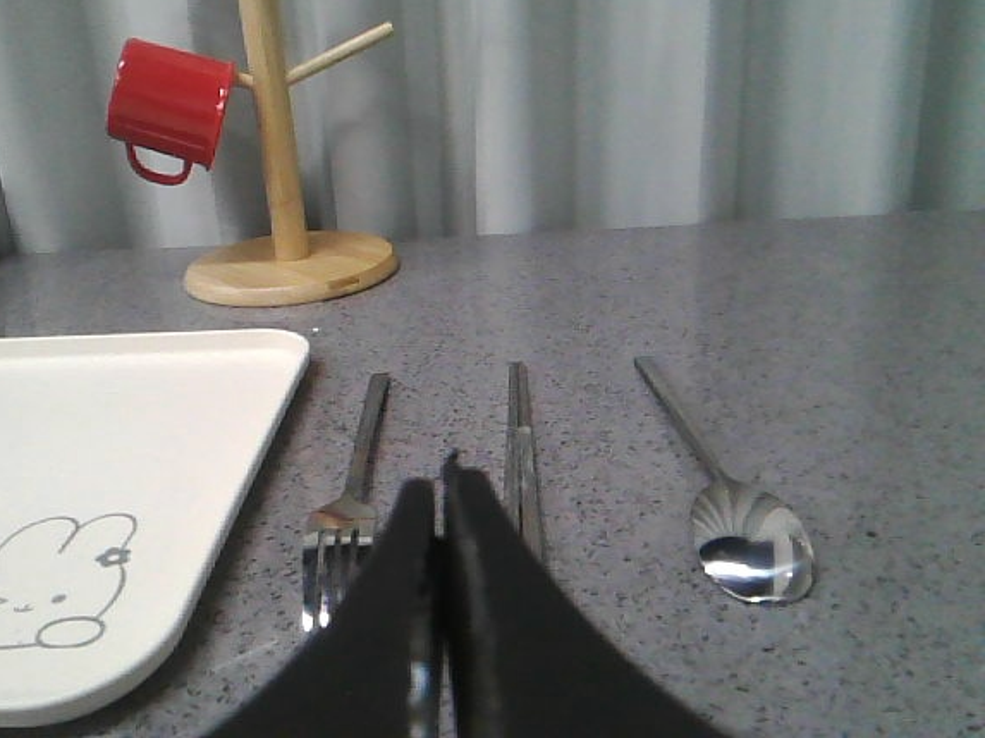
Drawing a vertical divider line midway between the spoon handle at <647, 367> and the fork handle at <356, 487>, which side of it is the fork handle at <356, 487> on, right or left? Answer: Left
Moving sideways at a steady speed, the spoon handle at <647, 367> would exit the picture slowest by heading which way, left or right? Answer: Left
